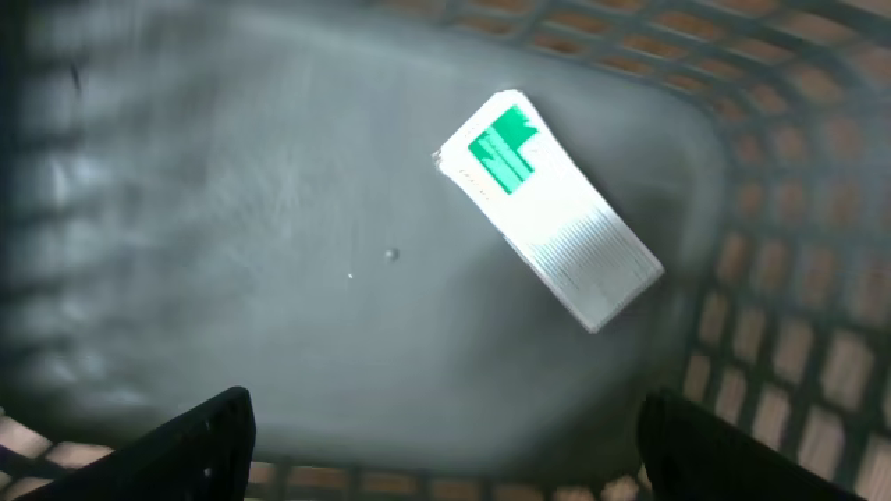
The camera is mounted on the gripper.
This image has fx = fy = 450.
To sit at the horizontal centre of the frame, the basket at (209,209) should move right.
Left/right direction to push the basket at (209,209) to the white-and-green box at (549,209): right.
